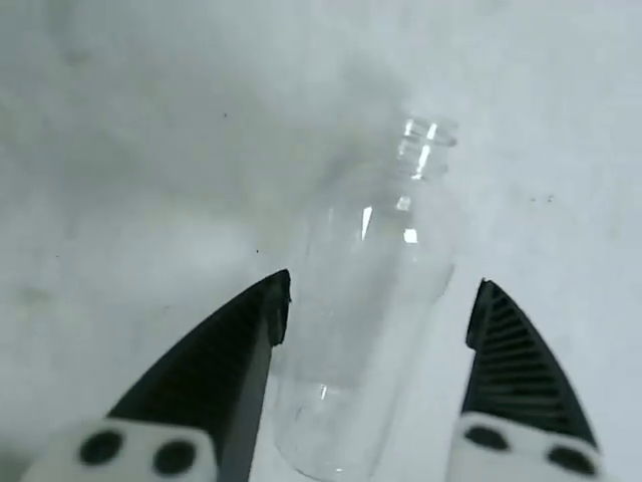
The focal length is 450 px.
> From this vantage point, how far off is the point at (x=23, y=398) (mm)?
The point at (x=23, y=398) sits about 176 millimetres away.
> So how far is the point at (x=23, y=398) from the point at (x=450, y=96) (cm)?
19.1 centimetres
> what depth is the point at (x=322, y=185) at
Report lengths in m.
Around 0.139 metres.
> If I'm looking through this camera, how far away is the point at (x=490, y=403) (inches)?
I'd say 3.4 inches.
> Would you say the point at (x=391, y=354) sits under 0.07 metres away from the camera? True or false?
False
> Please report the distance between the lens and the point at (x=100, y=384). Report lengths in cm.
The point at (x=100, y=384) sits about 17.2 centimetres away.
